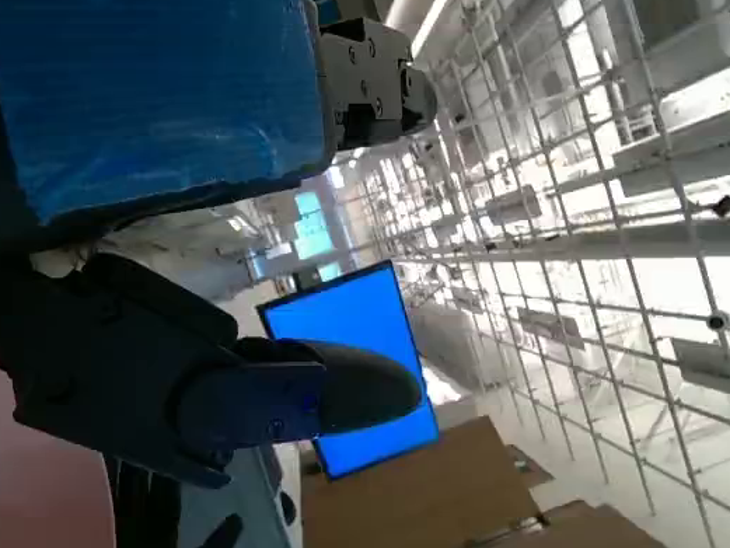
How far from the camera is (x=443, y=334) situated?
5.956 meters

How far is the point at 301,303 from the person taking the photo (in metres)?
1.170

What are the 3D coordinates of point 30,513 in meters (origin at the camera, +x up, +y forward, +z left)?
(-0.143, 0.315, 0.200)

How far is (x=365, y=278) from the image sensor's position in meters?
1.207

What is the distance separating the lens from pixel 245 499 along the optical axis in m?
1.029

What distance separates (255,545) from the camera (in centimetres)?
100.0

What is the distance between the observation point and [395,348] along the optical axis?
1249 millimetres

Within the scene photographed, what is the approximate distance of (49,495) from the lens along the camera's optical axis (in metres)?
0.320

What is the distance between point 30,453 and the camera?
12.47 inches

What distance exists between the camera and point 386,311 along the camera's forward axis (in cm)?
123.1
